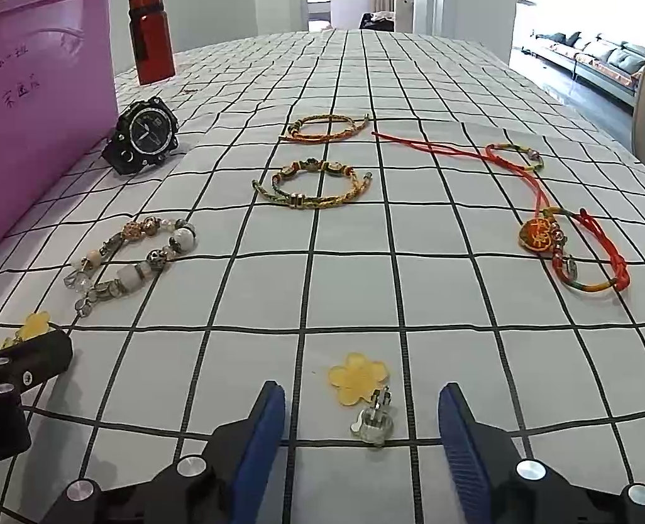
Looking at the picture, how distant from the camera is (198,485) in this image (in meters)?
0.066

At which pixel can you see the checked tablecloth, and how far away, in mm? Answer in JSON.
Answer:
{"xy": [484, 317], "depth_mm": 150}

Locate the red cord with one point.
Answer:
[543, 204]

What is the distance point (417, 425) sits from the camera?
0.381ft

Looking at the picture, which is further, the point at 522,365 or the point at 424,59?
the point at 424,59

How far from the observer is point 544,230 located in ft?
0.583

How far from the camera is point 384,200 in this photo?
22.3 centimetres

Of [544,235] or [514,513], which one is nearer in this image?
[514,513]

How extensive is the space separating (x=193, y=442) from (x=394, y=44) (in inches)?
33.48

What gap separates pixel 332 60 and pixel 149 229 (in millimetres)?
505

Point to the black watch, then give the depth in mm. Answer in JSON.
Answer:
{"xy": [144, 134], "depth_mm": 272}

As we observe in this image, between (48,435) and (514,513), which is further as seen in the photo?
(48,435)

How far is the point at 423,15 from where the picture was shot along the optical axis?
213.2 centimetres

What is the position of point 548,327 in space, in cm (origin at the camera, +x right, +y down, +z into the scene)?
(9.6, 2.6, 14.3)

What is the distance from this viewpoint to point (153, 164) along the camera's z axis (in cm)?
29.5

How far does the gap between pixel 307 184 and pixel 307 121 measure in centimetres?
11.8

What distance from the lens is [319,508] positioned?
0.097 metres

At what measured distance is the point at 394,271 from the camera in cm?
17.5

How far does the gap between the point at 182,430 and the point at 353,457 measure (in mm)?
60

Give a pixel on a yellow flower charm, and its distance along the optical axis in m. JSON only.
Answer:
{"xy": [361, 389], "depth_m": 0.128}

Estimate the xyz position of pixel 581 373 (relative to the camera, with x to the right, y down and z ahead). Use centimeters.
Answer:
(10.2, 4.2, 12.3)
